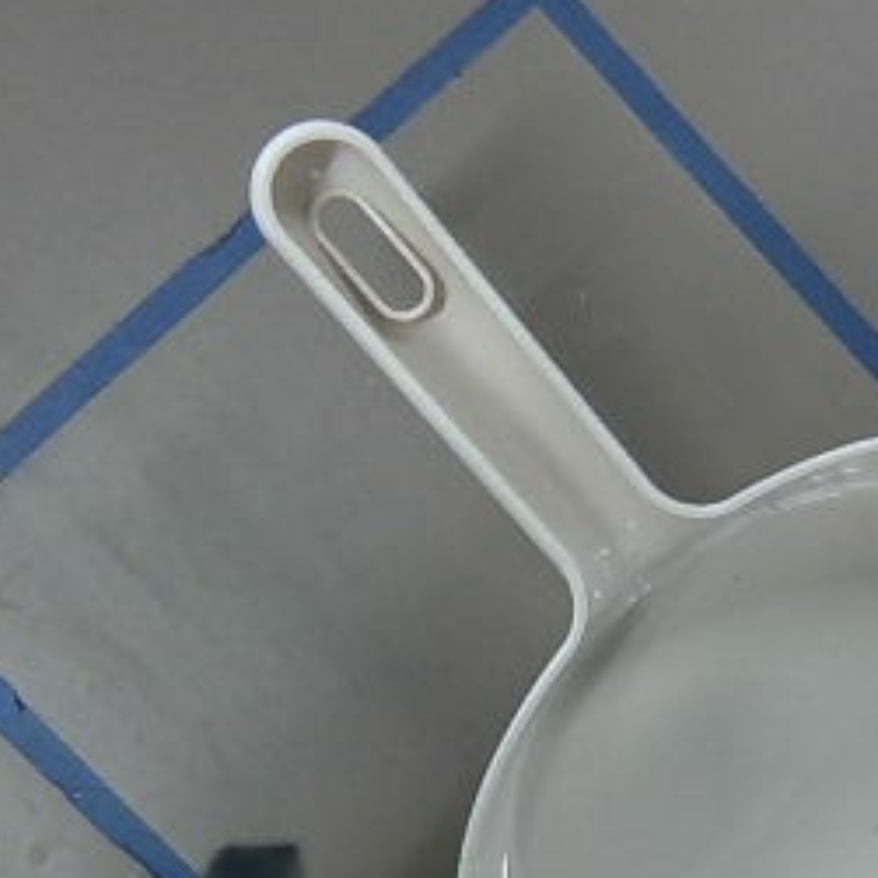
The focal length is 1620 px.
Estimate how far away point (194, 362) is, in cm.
43.1
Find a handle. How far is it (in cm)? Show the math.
Location: (337, 204)
Edges: (275, 137), (640, 565)
Span in the image = sqrt((640 - 275)^2 + (565 - 137)^2) = 563 px
Real span ≈ 15.1 cm
Distance = focal length * real span / span in the image = 1620 * 15.1 / 563 = 43.4 cm
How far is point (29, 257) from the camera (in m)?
0.426
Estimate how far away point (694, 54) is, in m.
0.457
